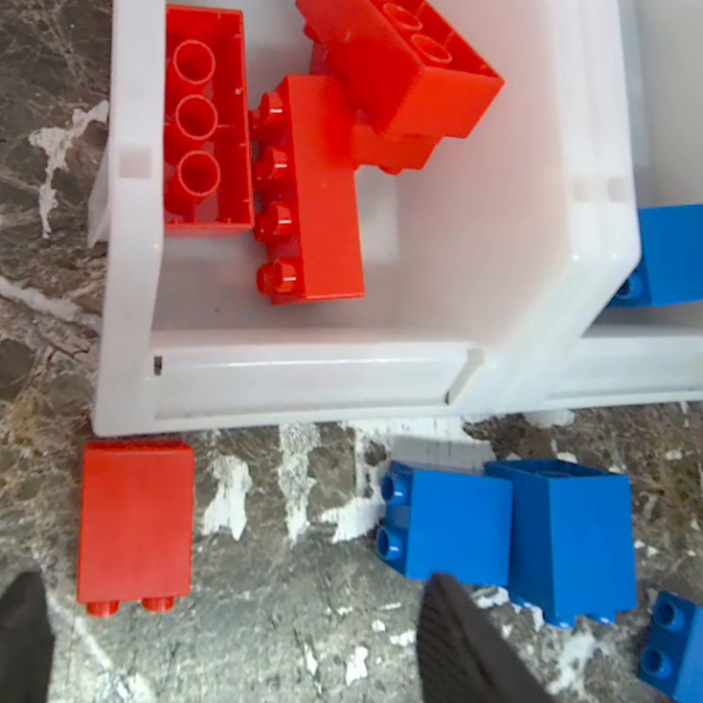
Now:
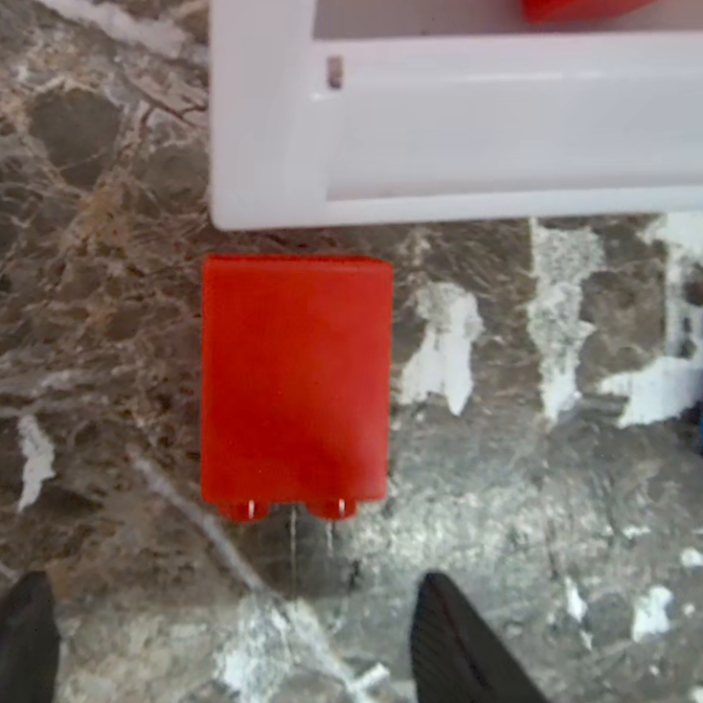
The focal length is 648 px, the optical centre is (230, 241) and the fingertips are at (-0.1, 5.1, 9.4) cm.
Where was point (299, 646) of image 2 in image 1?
out of view
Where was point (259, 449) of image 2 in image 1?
[115, 566]
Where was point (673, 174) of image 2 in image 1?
[332, 403]
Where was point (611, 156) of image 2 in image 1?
[299, 396]
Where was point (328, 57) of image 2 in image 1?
[155, 356]
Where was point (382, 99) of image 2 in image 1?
[183, 375]
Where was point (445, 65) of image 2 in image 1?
[215, 357]
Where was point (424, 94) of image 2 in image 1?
[201, 374]
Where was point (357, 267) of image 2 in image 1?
[174, 451]
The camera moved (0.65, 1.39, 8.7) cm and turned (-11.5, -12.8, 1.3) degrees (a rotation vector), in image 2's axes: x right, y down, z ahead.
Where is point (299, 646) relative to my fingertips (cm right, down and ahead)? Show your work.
In image 1: out of view, so can't triangulate
Depth by eye ≈ 12.6 cm
Right of the camera ≈ 1.4 cm
Down from the camera ≈ 7.4 cm
Offset = (right, down, depth) - fingertips = (1.4, 7.4, 12.6) - (-0.1, 5.1, 9.4) = (1.5, 2.3, 3.2) cm
Is that point where the fingertips would close? no
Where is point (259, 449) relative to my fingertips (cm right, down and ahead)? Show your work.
In image 1: (115, 566)
Lens distortion: small, but non-square pixels can throw off triangulation
Depth by eye ≈ 10.8 cm
Right of the camera ≈ 0.5 cm
Down from the camera ≈ 3.2 cm
Offset = (right, down, depth) - fingertips = (0.5, 3.2, 10.8) - (-0.1, 5.1, 9.4) = (0.6, -1.9, 1.4) cm
Is that point where the fingertips would close? no
